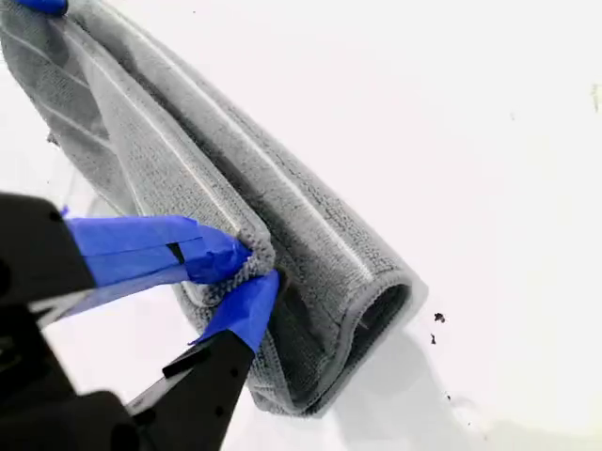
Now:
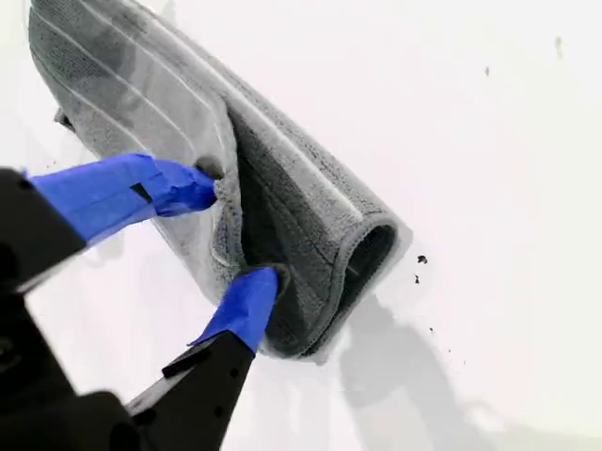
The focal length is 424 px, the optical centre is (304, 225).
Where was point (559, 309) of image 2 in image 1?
[591, 384]
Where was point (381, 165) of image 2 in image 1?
[393, 212]
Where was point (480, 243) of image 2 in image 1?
[503, 305]
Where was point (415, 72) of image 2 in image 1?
[430, 114]
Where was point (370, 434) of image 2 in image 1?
out of view
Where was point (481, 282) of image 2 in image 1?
[504, 348]
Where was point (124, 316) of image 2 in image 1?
[118, 351]
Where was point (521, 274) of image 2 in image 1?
[550, 343]
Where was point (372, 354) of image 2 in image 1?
[384, 416]
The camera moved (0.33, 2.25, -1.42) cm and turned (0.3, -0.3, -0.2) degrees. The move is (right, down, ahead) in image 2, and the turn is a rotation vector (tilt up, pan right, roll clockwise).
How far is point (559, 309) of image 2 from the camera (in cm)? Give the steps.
In image 1: (591, 384)
Lens distortion: small
Corrected for the turn = (591, 384) rotated by (-0.3, 0.3, 0.2) degrees = (594, 388)
Parallax in y = 388 - 309 = 79 px
Pixels from centre = 388 - 225 = 163 px
Depth = (focal length · move down - pixels from centre · move ahead) / parallax = (424 · 2.25 - 163 · (-1.42)) / 79 = (954 - (-231.46)) / 79 = 1185.46 / 79 = 15.0 cm
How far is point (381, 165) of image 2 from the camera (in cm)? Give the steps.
In image 1: (393, 212)
Lens distortion: small
Corrected for the turn = (393, 212) rotated by (-0.3, 0.3, 0.2) degrees = (395, 215)
Parallax in y = 215 - 165 = 50 px
Pixels from centre = 215 - 225 = -10 px
Depth = (focal length · move down - pixels from centre · move ahead) / parallax = (424 · 2.25 - (-10) · (-1.42)) / 50 = (954 - 14.2) / 50 = 939.8 / 50 = 18.8 cm
